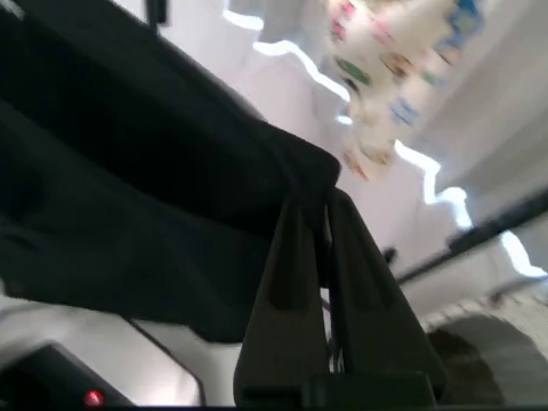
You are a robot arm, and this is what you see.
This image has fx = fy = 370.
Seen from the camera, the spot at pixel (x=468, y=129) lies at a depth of 1160 millimetres.
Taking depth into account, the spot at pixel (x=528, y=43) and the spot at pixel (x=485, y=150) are 306 millimetres apart.
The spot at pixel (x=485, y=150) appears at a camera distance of 1113 millimetres.
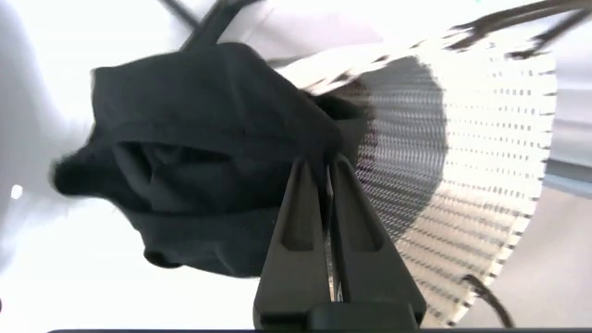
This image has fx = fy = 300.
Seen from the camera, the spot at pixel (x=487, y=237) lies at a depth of 466 millimetres.
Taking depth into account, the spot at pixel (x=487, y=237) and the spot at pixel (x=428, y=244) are 88 millimetres apart.
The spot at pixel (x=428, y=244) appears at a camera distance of 486 millimetres.
